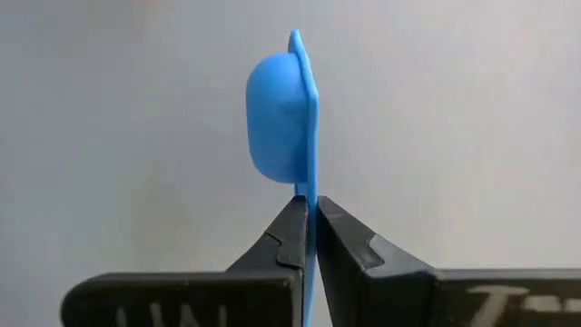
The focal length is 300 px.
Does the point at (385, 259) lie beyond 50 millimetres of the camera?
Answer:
yep
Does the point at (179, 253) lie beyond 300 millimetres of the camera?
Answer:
nope
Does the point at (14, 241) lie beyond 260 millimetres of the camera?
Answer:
nope
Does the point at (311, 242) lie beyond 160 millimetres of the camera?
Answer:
nope
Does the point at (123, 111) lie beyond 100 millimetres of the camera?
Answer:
yep
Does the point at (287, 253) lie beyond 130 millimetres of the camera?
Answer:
nope
